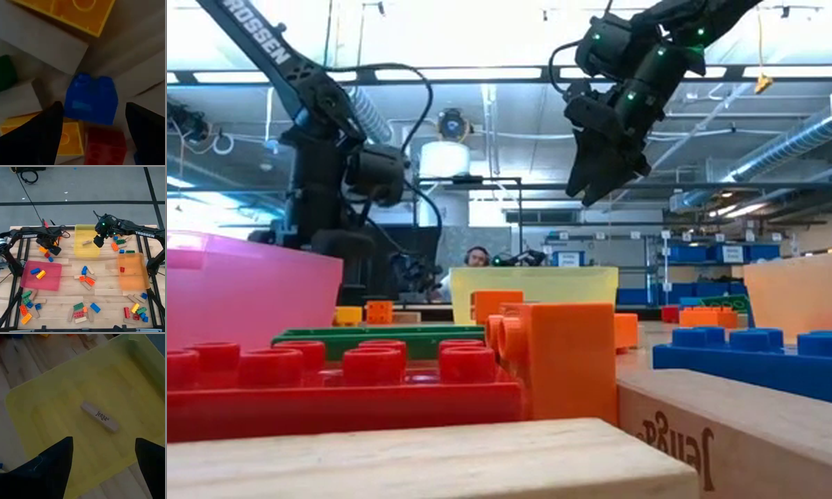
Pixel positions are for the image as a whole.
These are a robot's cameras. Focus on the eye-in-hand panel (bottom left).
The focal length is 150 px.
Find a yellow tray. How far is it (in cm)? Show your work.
Pixel: (163, 393)
Edge pixels: (73, 359), (134, 462)
Span in pixels = √((134 − 73)² + (462 − 359)²) = 120 px
Actual span ≈ 20.6 cm
Distance from the camera = focal length × actual span ÷ span in pixels = 150 × 20.6 ÷ 120 = 25.8 cm
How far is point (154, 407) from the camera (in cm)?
28.1
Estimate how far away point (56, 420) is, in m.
0.28
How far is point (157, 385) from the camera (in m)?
0.28
